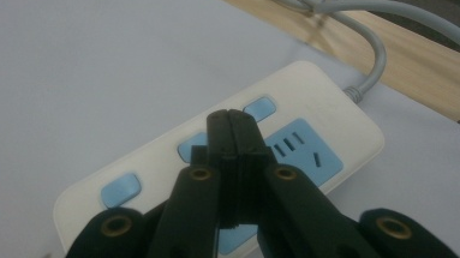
Planning a pinch grasp: is the blue switch at (123, 189) narrower than the 0.9 inches finger gap? Reply YES or NO. Answer: YES
